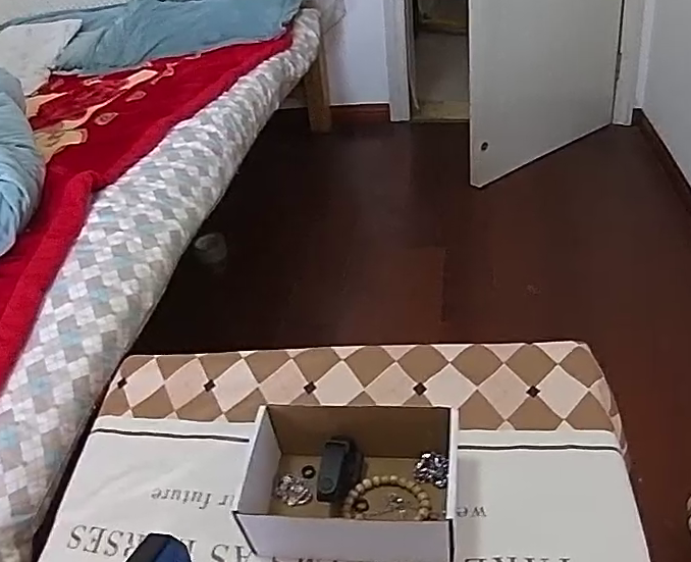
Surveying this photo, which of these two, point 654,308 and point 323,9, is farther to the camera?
point 323,9

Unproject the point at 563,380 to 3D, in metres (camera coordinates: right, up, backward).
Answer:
(0.234, -0.106, -0.645)

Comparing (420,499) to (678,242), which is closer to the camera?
(420,499)

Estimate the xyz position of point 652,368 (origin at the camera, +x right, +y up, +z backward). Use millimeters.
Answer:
(664, -182, -1241)

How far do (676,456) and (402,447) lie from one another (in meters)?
0.762

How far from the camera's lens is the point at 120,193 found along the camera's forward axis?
108.6 centimetres

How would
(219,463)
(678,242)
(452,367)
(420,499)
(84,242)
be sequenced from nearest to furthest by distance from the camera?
(420,499), (219,463), (452,367), (84,242), (678,242)

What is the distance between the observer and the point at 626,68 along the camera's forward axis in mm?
2127

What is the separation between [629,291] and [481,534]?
113.4 cm

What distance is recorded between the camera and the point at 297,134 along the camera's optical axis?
245.4 centimetres

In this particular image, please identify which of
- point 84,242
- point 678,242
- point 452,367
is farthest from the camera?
point 678,242

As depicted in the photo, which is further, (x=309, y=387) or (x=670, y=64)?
(x=670, y=64)

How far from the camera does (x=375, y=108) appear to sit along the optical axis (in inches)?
95.70

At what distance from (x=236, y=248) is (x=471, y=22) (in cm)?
91.2

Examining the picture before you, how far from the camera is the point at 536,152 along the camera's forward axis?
2045 mm

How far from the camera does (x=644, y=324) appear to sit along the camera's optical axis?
53.32 inches

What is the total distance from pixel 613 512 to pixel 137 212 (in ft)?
2.891

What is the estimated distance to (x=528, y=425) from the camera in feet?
1.984

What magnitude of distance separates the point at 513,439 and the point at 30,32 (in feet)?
7.897

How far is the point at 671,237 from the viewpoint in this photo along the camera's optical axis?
5.345 ft

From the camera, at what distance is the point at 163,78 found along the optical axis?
1.678m

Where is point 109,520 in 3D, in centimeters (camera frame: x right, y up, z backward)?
(-24.7, -23.1, -57.4)

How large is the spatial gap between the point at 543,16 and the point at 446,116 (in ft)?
2.359
